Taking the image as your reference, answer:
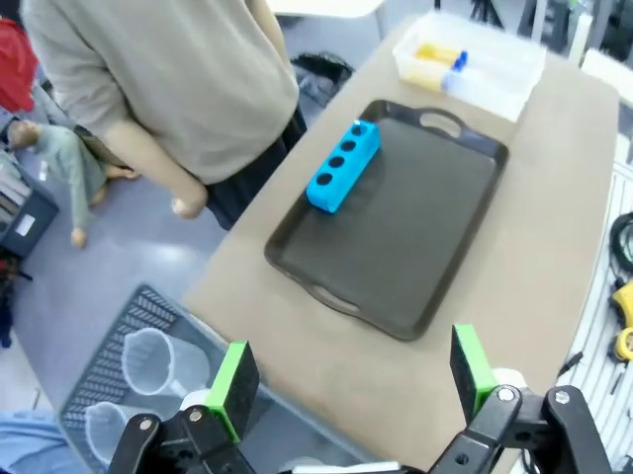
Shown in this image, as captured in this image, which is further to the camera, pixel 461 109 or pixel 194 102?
pixel 461 109

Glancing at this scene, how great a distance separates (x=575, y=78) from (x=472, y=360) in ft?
2.870

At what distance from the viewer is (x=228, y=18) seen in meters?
0.543

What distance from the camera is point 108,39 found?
0.424 meters

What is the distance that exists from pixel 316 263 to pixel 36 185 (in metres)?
2.624

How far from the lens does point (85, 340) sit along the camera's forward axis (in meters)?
1.694

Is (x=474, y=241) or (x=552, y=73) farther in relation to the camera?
(x=552, y=73)

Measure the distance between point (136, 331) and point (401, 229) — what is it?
0.436 m

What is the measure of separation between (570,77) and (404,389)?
0.781m

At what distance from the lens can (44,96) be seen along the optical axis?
1.820 m

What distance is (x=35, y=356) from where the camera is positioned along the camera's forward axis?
173.0 centimetres

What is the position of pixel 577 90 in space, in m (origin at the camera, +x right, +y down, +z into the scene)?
(0.590, -0.349, 0.617)

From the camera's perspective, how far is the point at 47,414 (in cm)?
108.2

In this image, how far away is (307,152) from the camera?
2.247ft

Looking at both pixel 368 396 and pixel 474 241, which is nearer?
pixel 368 396

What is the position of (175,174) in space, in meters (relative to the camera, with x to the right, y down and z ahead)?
(-0.292, -0.139, 0.680)

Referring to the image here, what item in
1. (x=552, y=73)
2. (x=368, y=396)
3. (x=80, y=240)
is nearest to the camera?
(x=368, y=396)

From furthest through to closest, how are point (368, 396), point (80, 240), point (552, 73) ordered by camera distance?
point (80, 240) > point (552, 73) > point (368, 396)

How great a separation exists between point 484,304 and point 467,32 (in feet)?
2.017

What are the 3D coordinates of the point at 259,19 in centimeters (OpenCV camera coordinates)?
(-12.4, -46.4, 63.9)

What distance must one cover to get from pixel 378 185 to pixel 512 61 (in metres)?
0.464

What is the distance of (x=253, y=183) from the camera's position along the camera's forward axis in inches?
31.14

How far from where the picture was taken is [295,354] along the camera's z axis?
53.1cm
